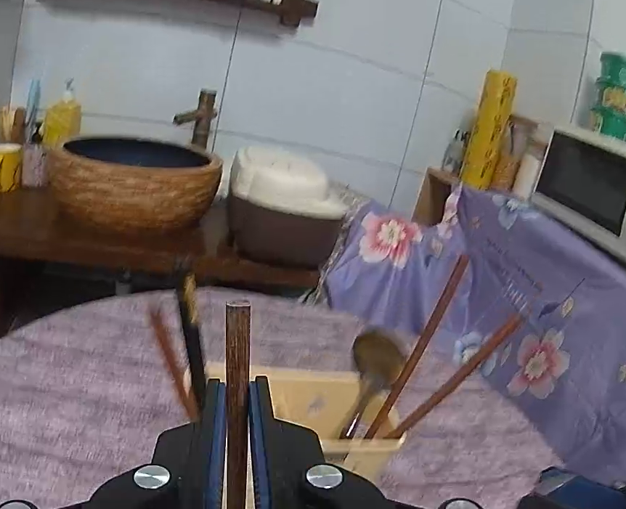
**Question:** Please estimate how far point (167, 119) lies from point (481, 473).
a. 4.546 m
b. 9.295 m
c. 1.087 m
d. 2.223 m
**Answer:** c.

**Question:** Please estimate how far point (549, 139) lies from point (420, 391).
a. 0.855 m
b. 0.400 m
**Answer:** a.

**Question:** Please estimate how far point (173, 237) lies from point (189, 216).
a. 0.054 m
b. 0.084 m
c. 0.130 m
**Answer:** a.

